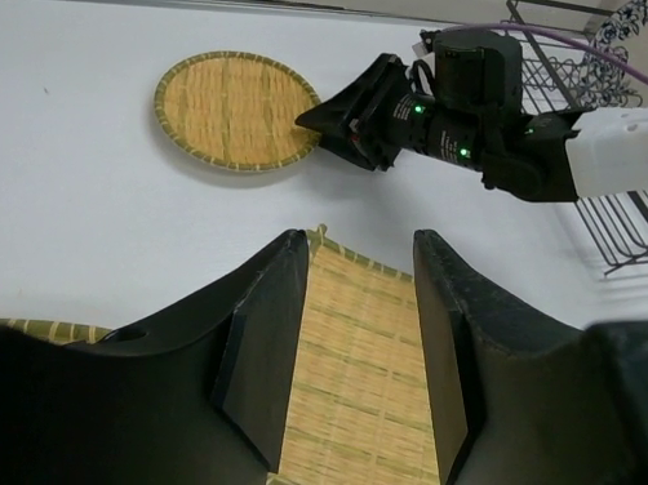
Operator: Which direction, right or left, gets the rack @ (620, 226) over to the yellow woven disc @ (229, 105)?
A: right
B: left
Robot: B
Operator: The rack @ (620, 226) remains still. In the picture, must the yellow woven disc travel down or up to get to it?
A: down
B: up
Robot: A
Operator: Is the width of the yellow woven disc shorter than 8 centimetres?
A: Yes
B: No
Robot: B
